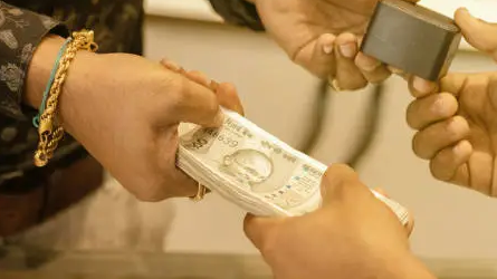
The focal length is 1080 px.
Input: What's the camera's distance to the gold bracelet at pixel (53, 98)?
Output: Approximately 57.8 cm.
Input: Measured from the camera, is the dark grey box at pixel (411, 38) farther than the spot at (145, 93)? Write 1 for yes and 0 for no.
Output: 1
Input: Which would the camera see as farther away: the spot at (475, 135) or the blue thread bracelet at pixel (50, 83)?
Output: The spot at (475, 135) is further.
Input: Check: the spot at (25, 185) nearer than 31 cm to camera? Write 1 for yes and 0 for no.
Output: 0
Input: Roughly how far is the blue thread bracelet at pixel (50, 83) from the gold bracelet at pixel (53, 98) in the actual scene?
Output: That's roughly 0.9 cm.
